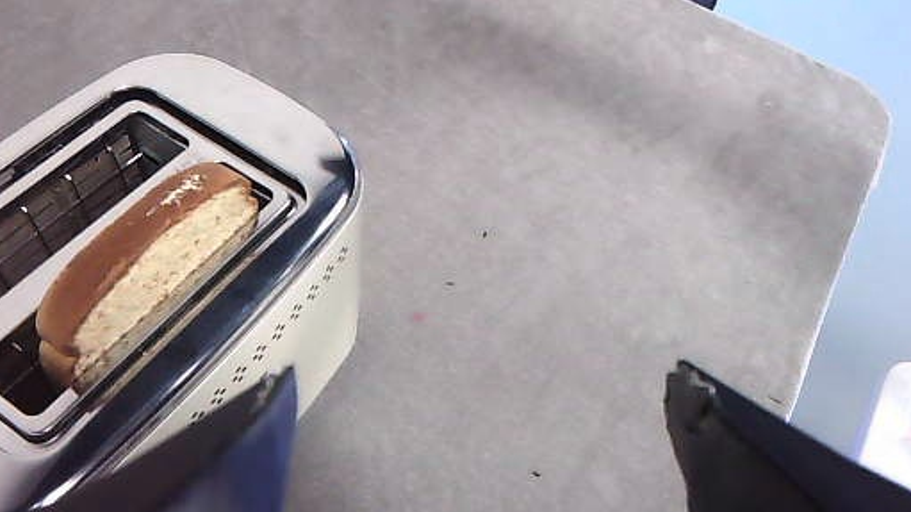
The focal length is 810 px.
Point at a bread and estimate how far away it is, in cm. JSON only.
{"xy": [127, 279], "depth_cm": 31.1}
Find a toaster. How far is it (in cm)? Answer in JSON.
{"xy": [0, 441], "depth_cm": 31.1}
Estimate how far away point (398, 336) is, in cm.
56.1
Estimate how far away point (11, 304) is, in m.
0.348
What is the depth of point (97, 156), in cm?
41.1
